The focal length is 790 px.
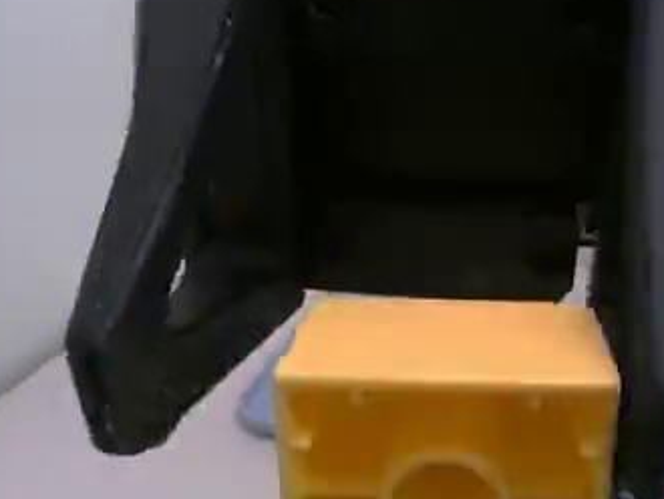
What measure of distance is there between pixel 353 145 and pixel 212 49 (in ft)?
0.120

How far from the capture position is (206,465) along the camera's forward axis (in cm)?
57.1

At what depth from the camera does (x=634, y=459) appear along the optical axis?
78 mm

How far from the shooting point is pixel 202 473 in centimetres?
56.3

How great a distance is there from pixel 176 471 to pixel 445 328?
520mm

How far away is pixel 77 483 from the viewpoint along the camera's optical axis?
54.8 centimetres

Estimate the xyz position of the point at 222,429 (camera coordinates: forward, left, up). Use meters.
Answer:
(0.611, 0.081, -0.137)

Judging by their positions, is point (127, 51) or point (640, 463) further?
point (127, 51)

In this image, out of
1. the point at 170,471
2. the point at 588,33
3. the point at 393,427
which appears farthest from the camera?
the point at 170,471

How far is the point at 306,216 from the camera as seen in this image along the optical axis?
14.7cm

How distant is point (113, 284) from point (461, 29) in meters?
0.067

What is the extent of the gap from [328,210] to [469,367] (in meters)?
0.080

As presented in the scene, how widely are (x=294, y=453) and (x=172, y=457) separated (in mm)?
532

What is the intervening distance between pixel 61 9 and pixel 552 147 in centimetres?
60.6

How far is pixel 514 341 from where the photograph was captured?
0.075 m

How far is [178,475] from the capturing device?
22.05 inches

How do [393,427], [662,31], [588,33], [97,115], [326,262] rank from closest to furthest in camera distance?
[393,427]
[662,31]
[588,33]
[326,262]
[97,115]

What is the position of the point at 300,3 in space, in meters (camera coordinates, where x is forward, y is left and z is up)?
(0.129, 0.005, 0.040)

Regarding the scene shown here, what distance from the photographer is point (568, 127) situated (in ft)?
0.433

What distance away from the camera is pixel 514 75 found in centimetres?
12.9

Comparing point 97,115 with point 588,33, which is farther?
point 97,115

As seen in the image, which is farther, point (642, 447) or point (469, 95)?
point (469, 95)

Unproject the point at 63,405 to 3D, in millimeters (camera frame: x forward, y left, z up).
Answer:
(631, 203, -120)
